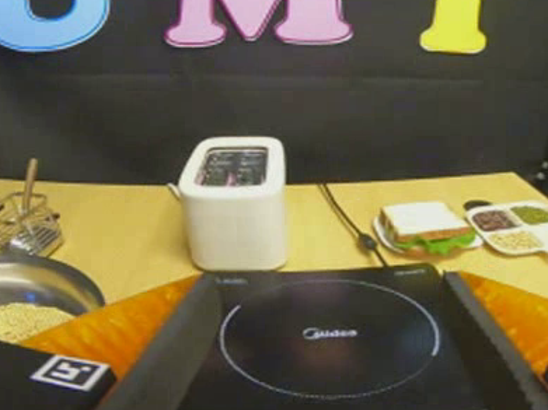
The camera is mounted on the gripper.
Euclidean distance the sandwich plate at pixel column 425, row 228 to the cooktop at pixel column 327, row 368: 29 cm
d(the white toaster at pixel column 233, row 203, the divided dish at pixel column 523, row 228): 44 cm
the divided dish at pixel column 523, row 228 distance to camera: 58 cm
closer to viewer the sandwich plate at pixel column 425, row 228 vs the cooktop at pixel column 327, row 368: the cooktop
nearer to lens (the white toaster at pixel column 233, row 203 / point column 266, row 325): point column 266, row 325
point column 187, row 3-point column 468, row 255 closer to camera: point column 468, row 255
sensor-to-point column 520, row 90 distance: 84 cm
